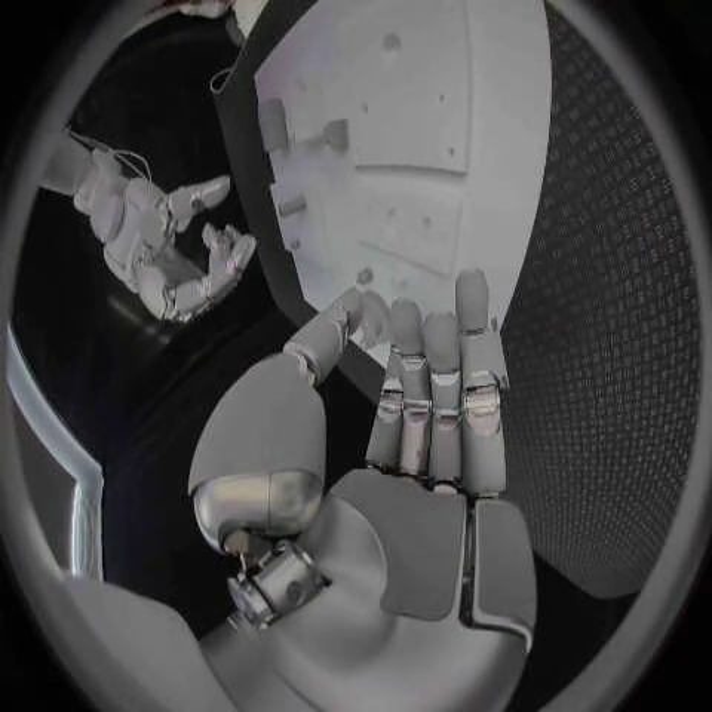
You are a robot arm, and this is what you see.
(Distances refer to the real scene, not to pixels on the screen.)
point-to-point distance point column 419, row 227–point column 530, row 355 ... 12.7 cm.
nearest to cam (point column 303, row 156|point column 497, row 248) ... Point column 497, row 248.
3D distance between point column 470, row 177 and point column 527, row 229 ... 4.7 cm.
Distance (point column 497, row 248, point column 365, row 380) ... 33.3 cm.
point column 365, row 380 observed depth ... 42.1 cm.
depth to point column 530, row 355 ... 13.0 cm.
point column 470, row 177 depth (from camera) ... 10.3 cm.
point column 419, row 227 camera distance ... 14.9 cm.
